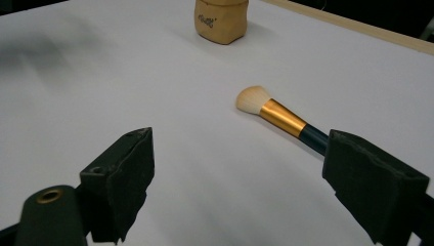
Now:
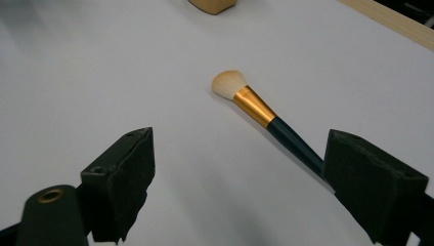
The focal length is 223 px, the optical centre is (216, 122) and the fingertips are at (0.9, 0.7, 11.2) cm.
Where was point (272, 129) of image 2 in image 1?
[306, 137]
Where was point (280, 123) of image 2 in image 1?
[313, 130]
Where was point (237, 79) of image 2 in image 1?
[262, 93]
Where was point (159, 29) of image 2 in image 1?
[175, 59]
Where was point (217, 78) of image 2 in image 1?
[241, 94]
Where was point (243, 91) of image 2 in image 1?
[268, 104]
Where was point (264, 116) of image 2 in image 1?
[295, 125]
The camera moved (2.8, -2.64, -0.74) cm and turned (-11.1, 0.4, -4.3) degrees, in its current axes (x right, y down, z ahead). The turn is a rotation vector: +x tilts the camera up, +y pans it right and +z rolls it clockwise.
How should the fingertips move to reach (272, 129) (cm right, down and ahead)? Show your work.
Match in image 1: (306, 137)
Lens distortion: small
Without the rotation = (306, 137) rotated by (11.1, -0.4, 4.3) degrees = (305, 100)
Parallax in x = 305 − 272 = 33 px
Pixels from centre = 305 − 216 = 89 px
Depth = (focal length × move right − pixels from centre × move ahead) / parallax = (223 × 2.8 − 89 × (-0.74)) / 33 = (624.4 − (-65.86)) / 33 = 690.26 / 33 = 20.9 cm
Right of the camera = (x − centre x) × depth / focal length = (272 − 216) × 20.9 / 223 = 5.2 cm
Down from the camera = (y − centre y) × depth / focal length = (129 − 122) × 20.9 / 223 = 0.7 cm
Offset = (right, down, depth) − fingertips = (5.2, 0.7, 20.9) − (0.9, 0.7, 11.2) = (4.3, 0.0, 9.7) cm
Between the fingers? no
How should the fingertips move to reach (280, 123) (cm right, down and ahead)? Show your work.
Match in image 1: (313, 130)
Lens distortion: small
Without the rotation = (313, 130) rotated by (11.1, -0.4, 4.3) degrees = (313, 94)
Parallax in x = 313 − 280 = 33 px
Pixels from centre = 313 − 216 = 97 px
Depth = (focal length × move right − pixels from centre × move ahead) / parallax = (223 × 2.8 − 97 × (-0.74)) / 33 = (624.4 − (-71.78)) / 33 = 696.18 / 33 = 21.1 cm
Right of the camera = (x − centre x) × depth / focal length = (280 − 216) × 21.1 / 223 = 6.1 cm
Down from the camera = (y − centre y) × depth / focal length = (123 − 122) × 21.1 / 223 = 0.1 cm
Offset = (right, down, depth) − fingertips = (6.1, 0.1, 21.1) − (0.9, 0.7, 11.2) = (5.2, -0.6, 9.9) cm
Between the fingers? no
